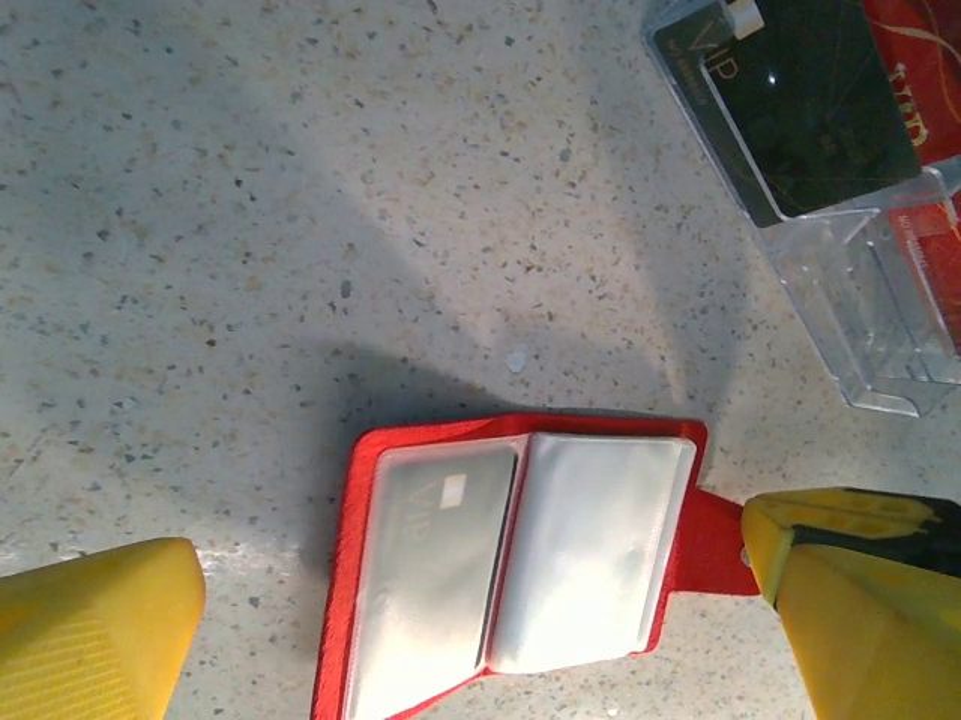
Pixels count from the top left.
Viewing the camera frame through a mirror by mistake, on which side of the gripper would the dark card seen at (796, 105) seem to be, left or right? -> Left.
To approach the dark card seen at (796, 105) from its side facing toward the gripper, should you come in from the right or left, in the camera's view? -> Left.
